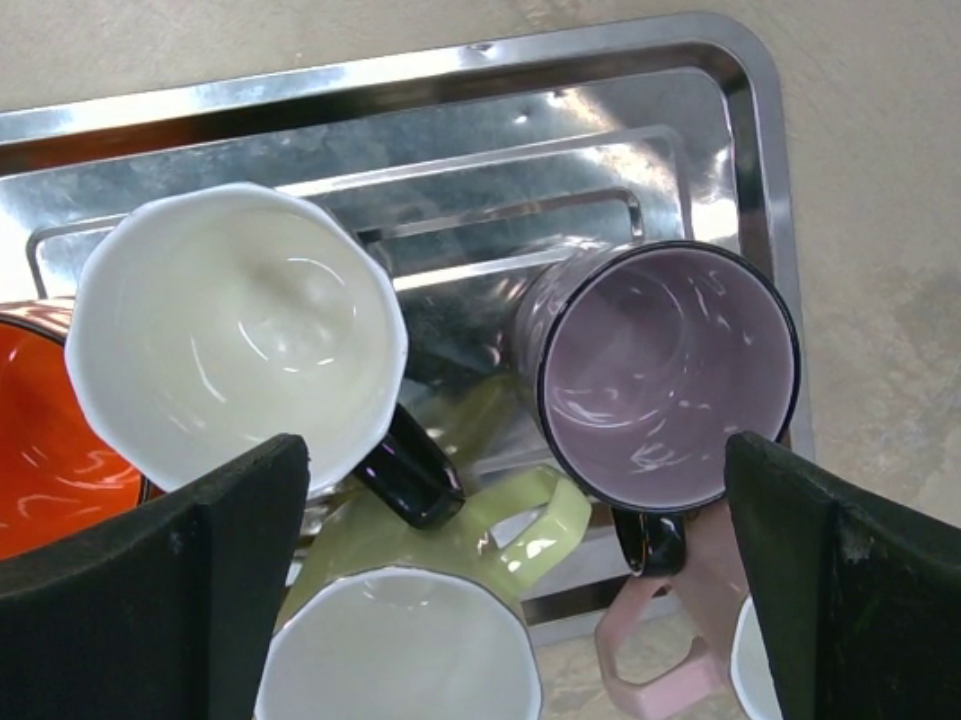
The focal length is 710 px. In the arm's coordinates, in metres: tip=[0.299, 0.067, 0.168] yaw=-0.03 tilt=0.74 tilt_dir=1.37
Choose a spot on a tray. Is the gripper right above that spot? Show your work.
Tray: at (469, 162)
Spot straight below the gripper: (461, 348)
Gap right in the image ≈ 0.005 m
Gap up in the image ≈ 0.077 m
Image right, in the arm's axes = (cos(yaw), sin(yaw)) = (cos(-0.03), sin(-0.03)) = (1.000, -0.030)
Image up, in the arm's axes = (-sin(yaw), cos(yaw)) = (0.030, 1.000)
Move = gap right · image right + gap up · image up = 0.005 · (1.000, -0.030) + 0.077 · (0.030, 1.000) = (0.007, 0.077) m
New position = tip + move = (0.299, 0.067) + (0.007, 0.077) = (0.306, 0.144) m
Distance to move = √(0.007² + 0.077²) = 0.077 m
Lined up (within 0.02 m)? 0.077 ≥ 0.02, so no
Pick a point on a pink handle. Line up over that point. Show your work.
Pink handle: at (697, 676)
Spot straight below the gripper: (461, 348)
Gap right in the image ≈ 0.070 m
Gap up in the image ≈ -0.098 m
Image right, in the arm's axes = (cos(yaw), sin(yaw)) = (cos(-0.03), sin(-0.03)) = (1.000, -0.030)
Image up, in the arm's axes = (-sin(yaw), cos(yaw)) = (0.030, 1.000)
Move = gap right · image right + gap up · image up = 0.070 · (1.000, -0.030) + (-0.098) · (0.030, 1.000) = (0.067, -0.100) m
New position = tip + move = (0.299, 0.067) + (0.067, -0.100) = (0.366, -0.033) m
Distance to move = √(0.067² + (-0.100)²) = 0.120 m
Lined up before the move (within 0.02 m)? 0.120 ≥ 0.02, so no
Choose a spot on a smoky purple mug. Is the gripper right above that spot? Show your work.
Smoky purple mug: at (658, 351)
Spot straight below the gripper: (461, 348)
Gap right in the image ≈ 0.085 m
Gap up in the image ≈ -0.001 m
Image right, in the arm's axes = (cos(yaw), sin(yaw)) = (cos(-0.03), sin(-0.03)) = (1.000, -0.030)
Image up, in the arm's axes = (-sin(yaw), cos(yaw)) = (0.030, 1.000)
Move = gap right · image right + gap up · image up = 0.085 · (1.000, -0.030) + (-0.001) · (0.030, 1.000) = (0.085, -0.004) m
New position = tip + move = (0.299, 0.067) + (0.085, -0.004) = (0.384, 0.063) m
Distance to move = √(0.085² + (-0.004)²) = 0.085 m
Lined up (within 0.02 m)? 0.085 ≥ 0.02, so no
